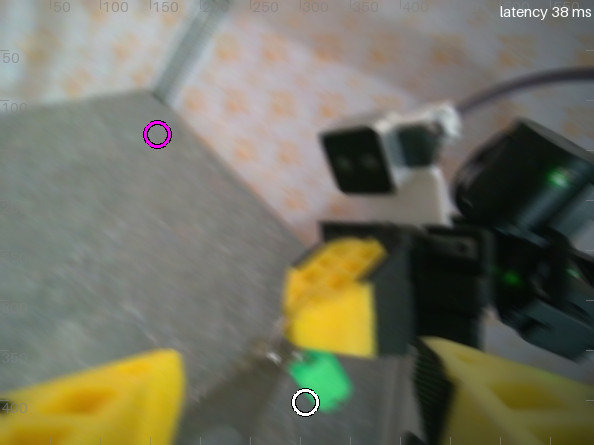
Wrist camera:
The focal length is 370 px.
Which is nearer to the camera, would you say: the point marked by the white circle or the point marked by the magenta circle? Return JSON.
{"estimate": "point marked by the white circle"}
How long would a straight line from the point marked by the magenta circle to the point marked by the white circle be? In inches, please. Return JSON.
{"estimate_in": 19.9}
